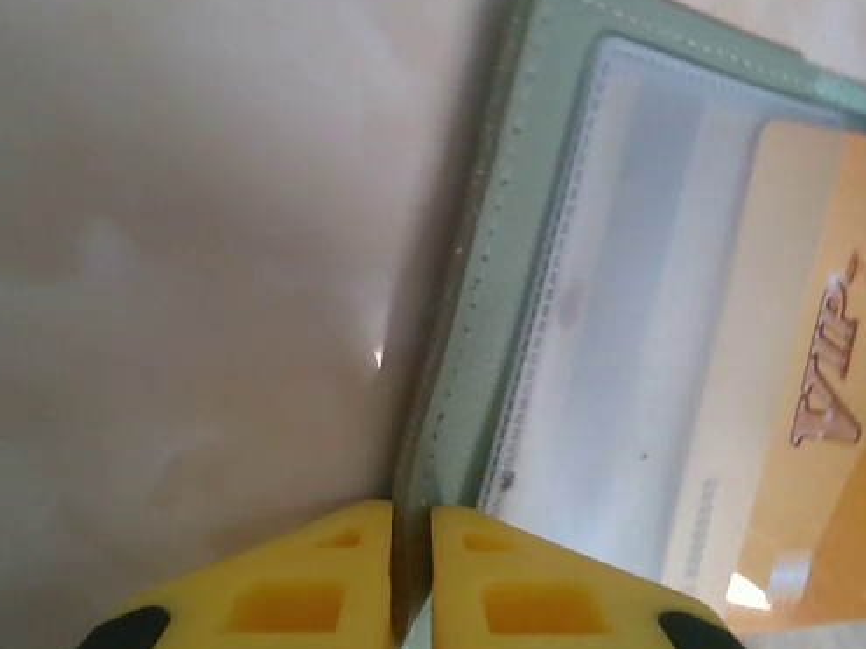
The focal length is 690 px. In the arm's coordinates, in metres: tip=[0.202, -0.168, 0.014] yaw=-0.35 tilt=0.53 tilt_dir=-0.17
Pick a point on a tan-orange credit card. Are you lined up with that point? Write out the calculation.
Tan-orange credit card: at (810, 448)
Spot straight below the gripper: (399, 521)
Offset right in the picture ≈ 0.071 m
Offset up in the picture ≈ -0.002 m
Picture right, in the arm's axes = (cos(yaw), sin(yaw)) = (cos(-0.35), sin(-0.35)) = (0.939, -0.343)
Picture up, in the arm's axes = (-sin(yaw), cos(yaw)) = (0.343, 0.939)
Move = offset right · picture right + offset up · picture up = 0.071 · (0.939, -0.343) + (-0.002) · (0.343, 0.939) = (0.066, -0.026) m
Target = tip + move = (0.202, -0.168) + (0.066, -0.026) = (0.268, -0.194) m
Length of the move = √(0.066² + (-0.026)²) = 0.071 m
Lined up (within 0.02 m)? 0.071 ≥ 0.02, so no
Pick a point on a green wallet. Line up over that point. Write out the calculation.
Green wallet: at (600, 62)
Spot straight below the gripper: (399, 521)
Offset right in the picture ≈ 0.025 m
Offset up in the picture ≈ 0.061 m
Picture right, in the arm's axes = (cos(yaw), sin(yaw)) = (cos(-0.35), sin(-0.35)) = (0.939, -0.343)
Picture up, in the arm's axes = (-sin(yaw), cos(yaw)) = (0.343, 0.939)
Move = offset right · picture right + offset up · picture up = 0.025 · (0.939, -0.343) + 0.061 · (0.343, 0.939) = (0.044, 0.049) m
Target = tip + move = (0.202, -0.168) + (0.044, 0.049) = (0.246, -0.119) m
Length of the move = √(0.044² + 0.049²) = 0.066 m
Lined up already (within 0.02 m)? 0.066 ≥ 0.02, so no
